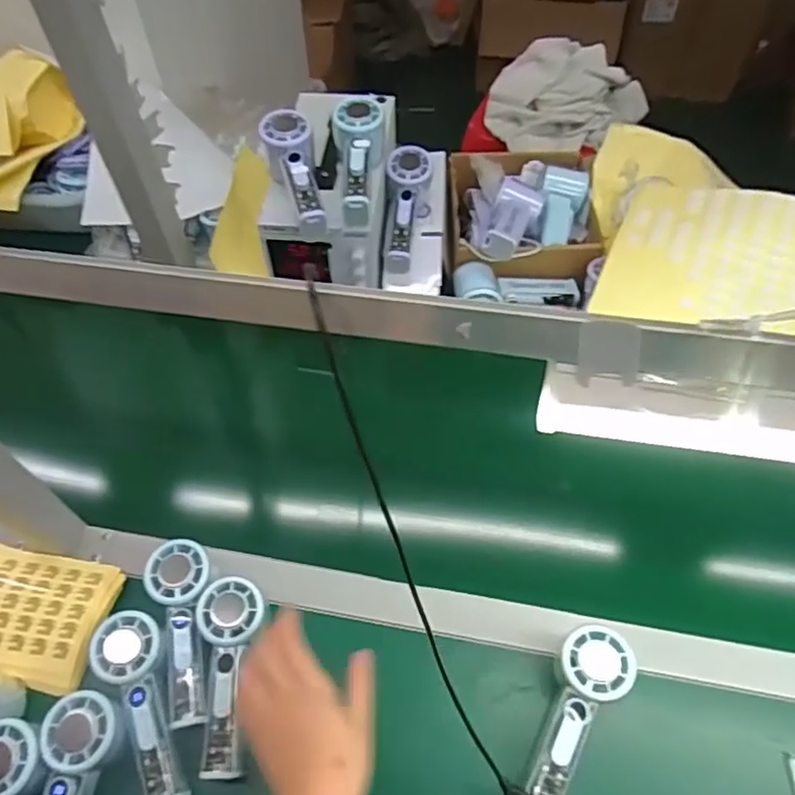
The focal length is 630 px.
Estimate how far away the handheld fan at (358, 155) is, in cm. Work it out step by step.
Edges: (358, 95), (358, 231)
Physical size ≈ 15.1 cm
Size in pixels = 231 - 95 = 136 px
Depth = focal length · physical size / size in pixels = 630 · 15.1 / 136 = 69.9 cm
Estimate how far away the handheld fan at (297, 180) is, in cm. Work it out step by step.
Edges: (277, 109), (322, 239)
Physical size ≈ 14.9 cm
Size in pixels = √((322 - 277)² + (239 - 109)²) = 138 px
Depth = focal length · physical size / size in pixels = 630 · 14.9 / 138 = 68.0 cm
